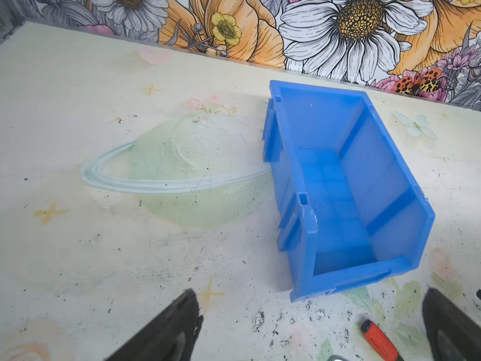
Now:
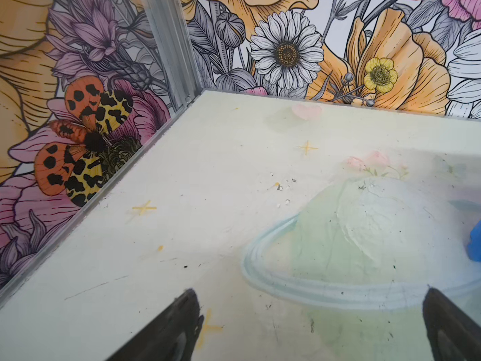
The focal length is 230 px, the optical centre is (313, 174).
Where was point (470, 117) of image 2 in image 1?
[303, 72]
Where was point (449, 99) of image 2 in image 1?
[285, 56]
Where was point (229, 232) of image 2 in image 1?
[69, 154]
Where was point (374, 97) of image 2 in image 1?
[225, 49]
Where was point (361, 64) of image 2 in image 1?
[206, 16]
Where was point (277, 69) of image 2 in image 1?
[120, 8]
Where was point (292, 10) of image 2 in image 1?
out of view
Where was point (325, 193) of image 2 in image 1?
[163, 125]
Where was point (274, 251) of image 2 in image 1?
[113, 164]
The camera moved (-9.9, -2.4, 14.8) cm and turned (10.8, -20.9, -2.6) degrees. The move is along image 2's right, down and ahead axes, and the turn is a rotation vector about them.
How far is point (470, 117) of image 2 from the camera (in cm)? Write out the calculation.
Same point in image 1: (303, 72)
Lens distortion: small, but non-square pixels can throw off triangulation
Estimated depth ≈ 43.6 cm
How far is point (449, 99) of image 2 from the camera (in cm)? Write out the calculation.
Same point in image 1: (285, 56)
Lens distortion: small, but non-square pixels can throw off triangulation
Estimated depth ≈ 41.9 cm
